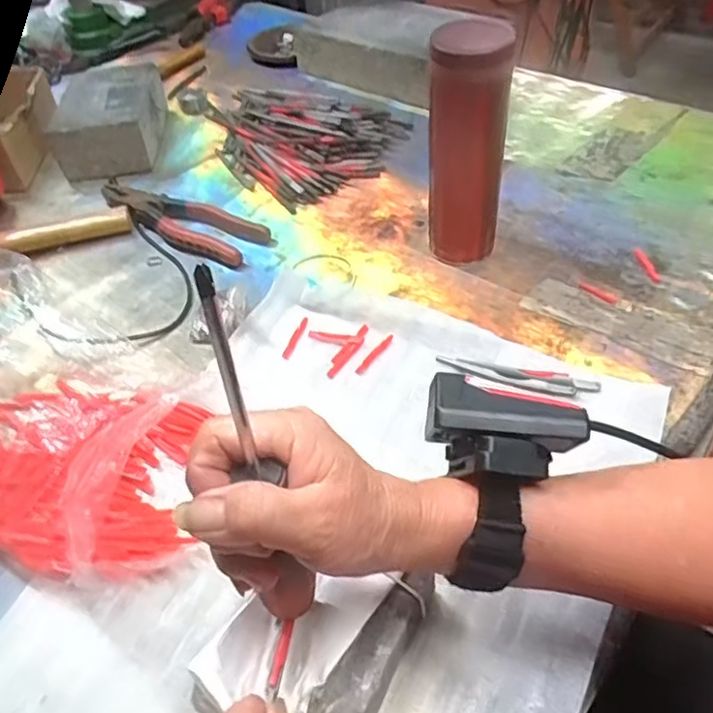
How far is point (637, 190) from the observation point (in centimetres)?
63.4

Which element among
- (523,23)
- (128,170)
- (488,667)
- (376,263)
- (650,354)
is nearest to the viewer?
(488,667)

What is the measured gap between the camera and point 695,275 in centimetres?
54.3

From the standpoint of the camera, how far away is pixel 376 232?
618mm

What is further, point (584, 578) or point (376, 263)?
point (376, 263)

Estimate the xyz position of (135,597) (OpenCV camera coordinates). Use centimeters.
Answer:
(-12.9, 14.1, 38.0)

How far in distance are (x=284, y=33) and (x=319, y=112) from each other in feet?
1.078

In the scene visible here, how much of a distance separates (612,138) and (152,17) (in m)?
0.733

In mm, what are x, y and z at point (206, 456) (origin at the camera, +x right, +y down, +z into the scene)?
(-58, 39, 252)

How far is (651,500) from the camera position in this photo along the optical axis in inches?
11.16

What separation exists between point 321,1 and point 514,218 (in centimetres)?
157.3

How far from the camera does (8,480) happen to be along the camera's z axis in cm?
43.5

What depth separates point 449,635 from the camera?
361 mm

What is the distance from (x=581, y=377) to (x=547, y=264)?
0.458 ft

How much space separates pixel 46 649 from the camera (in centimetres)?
36.9

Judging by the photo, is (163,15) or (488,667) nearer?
(488,667)

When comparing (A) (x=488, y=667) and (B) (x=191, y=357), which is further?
(B) (x=191, y=357)

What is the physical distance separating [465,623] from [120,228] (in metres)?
0.490

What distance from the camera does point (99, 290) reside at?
23.13 inches

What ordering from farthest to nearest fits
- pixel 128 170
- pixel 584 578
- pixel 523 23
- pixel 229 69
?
pixel 523 23
pixel 229 69
pixel 128 170
pixel 584 578

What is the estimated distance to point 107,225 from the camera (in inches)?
25.15

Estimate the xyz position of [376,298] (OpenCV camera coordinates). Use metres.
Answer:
(0.016, -0.047, 0.532)

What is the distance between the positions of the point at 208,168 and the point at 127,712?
552 millimetres
